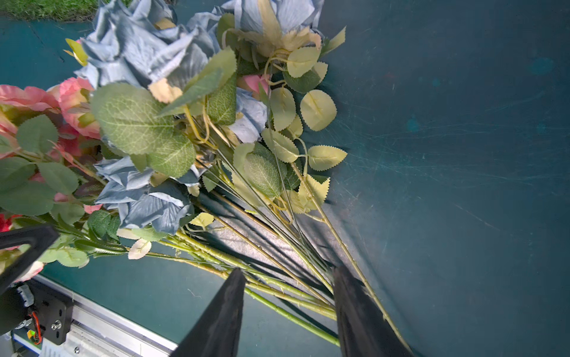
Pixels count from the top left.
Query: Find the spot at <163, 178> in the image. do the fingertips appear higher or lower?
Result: In the image, the fingertips appear lower than the spot at <163, 178>.
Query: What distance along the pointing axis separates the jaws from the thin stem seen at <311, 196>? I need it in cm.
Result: 12.0 cm forward.
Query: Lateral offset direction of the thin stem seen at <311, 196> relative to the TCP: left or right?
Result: Right, that's it.
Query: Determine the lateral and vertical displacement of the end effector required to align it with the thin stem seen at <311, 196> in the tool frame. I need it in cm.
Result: It's 2.8 cm right and 3.5 cm down.
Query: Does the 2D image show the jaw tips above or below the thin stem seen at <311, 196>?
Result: The jaw tips appear below the thin stem seen at <311, 196> in the 2D image.
